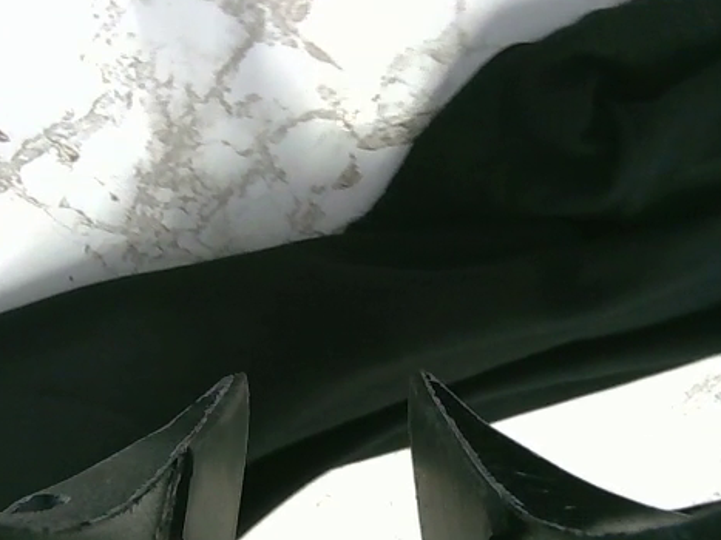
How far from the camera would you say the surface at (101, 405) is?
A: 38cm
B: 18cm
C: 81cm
B
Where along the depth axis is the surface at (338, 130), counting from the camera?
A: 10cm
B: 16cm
B
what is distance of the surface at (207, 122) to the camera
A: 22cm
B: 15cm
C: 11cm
B
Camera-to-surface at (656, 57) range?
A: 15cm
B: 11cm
A
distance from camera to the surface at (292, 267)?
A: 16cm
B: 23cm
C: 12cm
A
